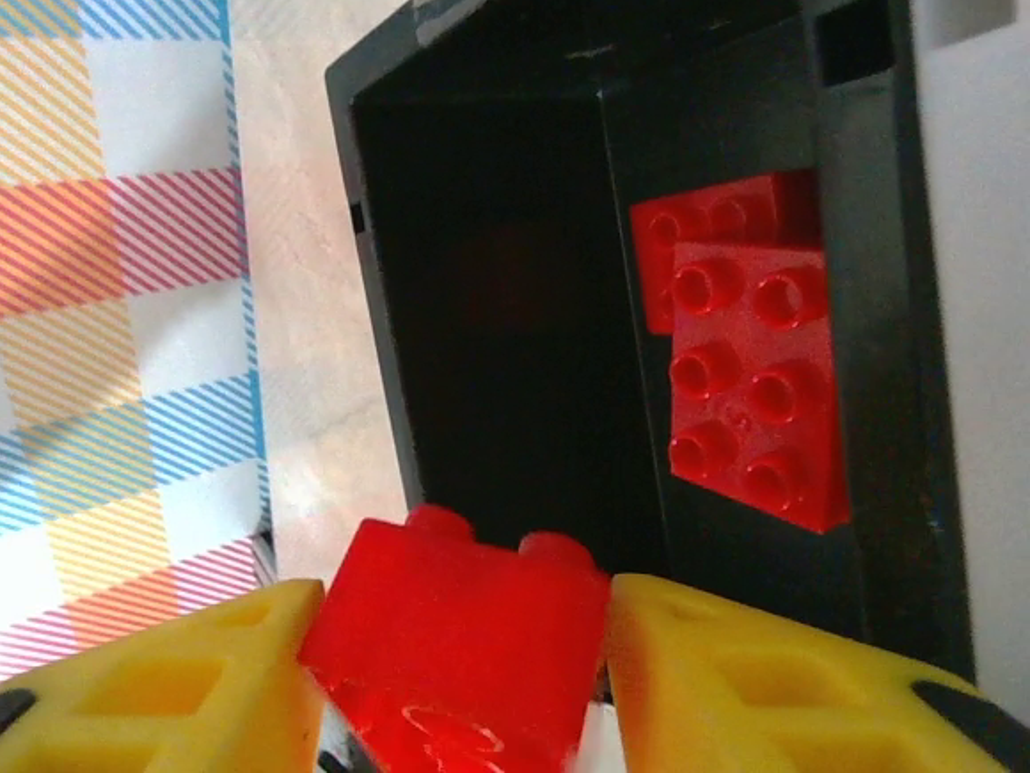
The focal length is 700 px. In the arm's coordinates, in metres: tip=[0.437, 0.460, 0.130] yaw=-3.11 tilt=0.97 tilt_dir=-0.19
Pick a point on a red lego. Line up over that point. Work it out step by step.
Red lego: at (451, 674)
Spot straight below the gripper: (746, 481)
Error right in the image: about 0.016 m (measured parallel to the ground, though from here the point appears left of the landing spot)
Error up in the image: about 0.007 m (measured parallel to the ground, though from here the point appears below the landing spot)
Image right, in the arm's axes = (cos(yaw), sin(yaw)) = (cos(-3.11), sin(-3.11)) = (-1.000, -0.032)
Image up, in the arm's axes = (-sin(yaw), cos(yaw)) = (0.032, -1.000)
Move = error right * image right + error up * image up = 0.016 * (-1.000, -0.032) + 0.007 * (0.032, -1.000) = (-0.016, -0.008) m
Target = tip + move = (0.437, 0.460) + (-0.016, -0.008) = (0.421, 0.452) m
Distance to move = sqrt((-0.016)^2 + (-0.008)^2) = 0.018 m
Already lined up (within 0.02 m)? 0.018 < 0.02, so yes
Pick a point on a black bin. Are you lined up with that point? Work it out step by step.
Black bin: at (482, 223)
Spot straight below the gripper: (746, 481)
Error right in the image: about -0.074 m
Error up in the image: about 0.041 m
Image right, in the arm's axes = (cos(yaw), sin(yaw)) = (cos(-3.11), sin(-3.11)) = (-1.000, -0.032)
Image up, in the arm's axes = (-sin(yaw), cos(yaw)) = (0.032, -1.000)
Move = error right * image right + error up * image up = -0.074 * (-1.000, -0.032) + 0.041 * (0.032, -1.000) = (0.075, -0.039) m
Target = tip + move = (0.437, 0.460) + (0.075, -0.039) = (0.512, 0.421) m
Distance to move = sqrt(0.075^2 + (-0.039)^2) = 0.085 m
Lined up (within 0.02 m)? 0.085 >= 0.02, so no
